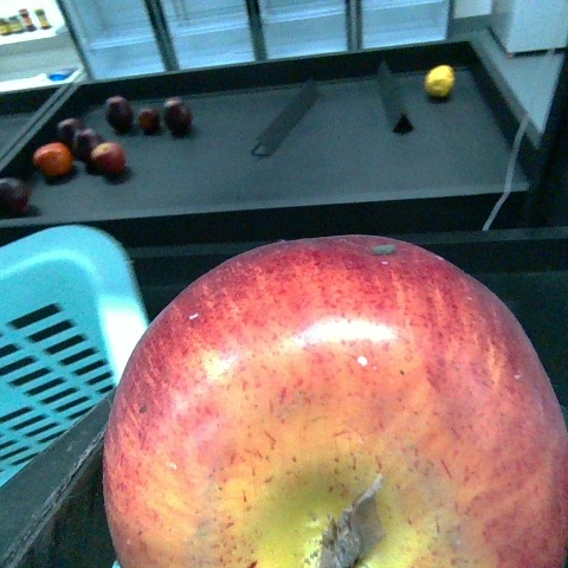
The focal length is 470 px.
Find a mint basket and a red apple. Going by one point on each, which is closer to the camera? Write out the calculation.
Mint basket: at (15, 344), depth: about 24.8 cm
Red apple: at (341, 414), depth: about 5.5 cm
Comparison: 5.5 < 24.8
Closer to the camera: red apple
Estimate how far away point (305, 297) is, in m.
0.06
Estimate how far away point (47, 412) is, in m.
0.30
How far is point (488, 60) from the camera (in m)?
1.20
